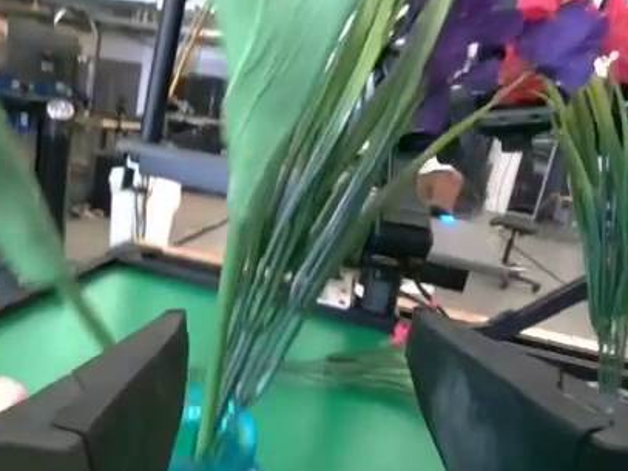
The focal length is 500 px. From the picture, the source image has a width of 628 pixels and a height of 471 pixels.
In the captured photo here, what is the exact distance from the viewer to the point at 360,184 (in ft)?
0.532

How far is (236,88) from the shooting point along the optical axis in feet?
0.330

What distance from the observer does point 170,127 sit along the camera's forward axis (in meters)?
1.067

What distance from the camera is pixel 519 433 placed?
7.2 centimetres

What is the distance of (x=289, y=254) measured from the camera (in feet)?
0.525

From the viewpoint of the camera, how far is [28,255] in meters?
0.112

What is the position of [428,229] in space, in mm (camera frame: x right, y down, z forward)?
(140, -7, 645)

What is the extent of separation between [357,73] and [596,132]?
145 mm

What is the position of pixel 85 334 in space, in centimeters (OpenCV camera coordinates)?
(-22.3, 9.6, 46.3)

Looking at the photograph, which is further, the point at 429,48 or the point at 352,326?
the point at 352,326

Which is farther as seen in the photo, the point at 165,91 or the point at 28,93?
the point at 28,93

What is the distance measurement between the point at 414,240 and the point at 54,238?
554 millimetres

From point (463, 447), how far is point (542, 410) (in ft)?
0.075

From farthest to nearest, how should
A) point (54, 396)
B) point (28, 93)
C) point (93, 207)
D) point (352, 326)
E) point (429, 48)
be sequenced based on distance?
point (93, 207)
point (28, 93)
point (352, 326)
point (429, 48)
point (54, 396)

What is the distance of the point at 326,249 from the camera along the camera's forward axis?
16.4 centimetres

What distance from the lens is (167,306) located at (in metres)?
0.573

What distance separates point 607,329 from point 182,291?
48.3 cm

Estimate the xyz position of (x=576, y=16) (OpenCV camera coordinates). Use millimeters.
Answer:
(93, -79, 191)

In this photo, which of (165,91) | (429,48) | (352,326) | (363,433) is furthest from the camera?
(165,91)

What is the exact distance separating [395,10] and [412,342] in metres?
0.101

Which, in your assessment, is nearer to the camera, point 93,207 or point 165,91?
point 165,91

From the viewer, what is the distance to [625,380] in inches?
24.84

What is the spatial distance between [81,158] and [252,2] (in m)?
4.545
